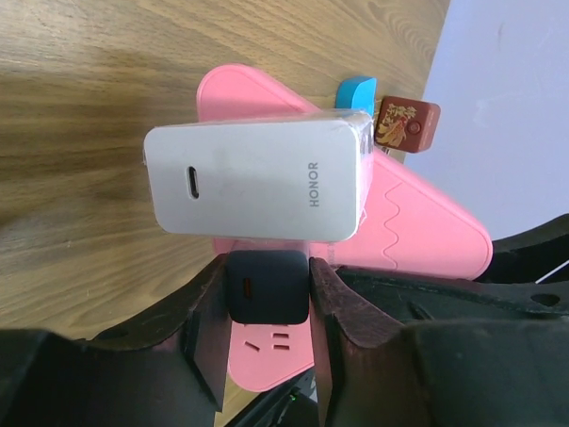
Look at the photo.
Operator: At what distance from the camera does the spot at pixel column 249, row 127 appear (mm)?
Robot: 87 mm
Operator: At what distance from the camera does the spot at pixel column 251, row 359 appear (mm)?
Robot: 170 mm
Operator: At what distance from the camera does the spot at pixel column 431, row 95 appear (mm)?
Robot: 587 mm
Operator: At what distance from the camera does the spot at pixel column 519, row 240 appear (mm)?
Robot: 173 mm
